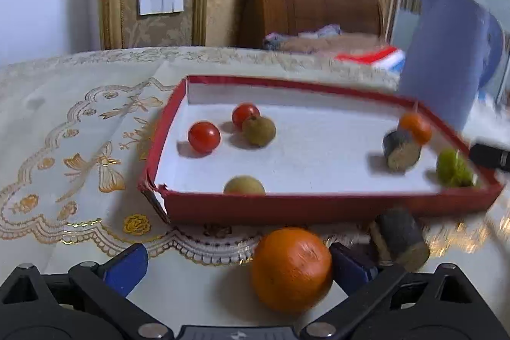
[request] What depth would a depth sensor at the camera report for the tomato at (202, 136)? No need to be exact. Answer in a sentence.
[reply] The z-distance from the camera to the tomato at (202, 136) is 0.23 m.
[request] distance the tomato at (202, 136) and the orange at (292, 262)
No need to be exact. Answer in a sentence.
[reply] The distance from the tomato at (202, 136) to the orange at (292, 262) is 0.15 m.
[request] Before the grasp: does the tomato at (202, 136) fit within a 0.05 m grip aperture?
[reply] Yes
[request] How far is the orange at (292, 262) from me, looking through this camera? No need to be exact. Answer in a sentence.
[reply] In this image, the depth of the orange at (292, 262) is roughly 0.12 m.
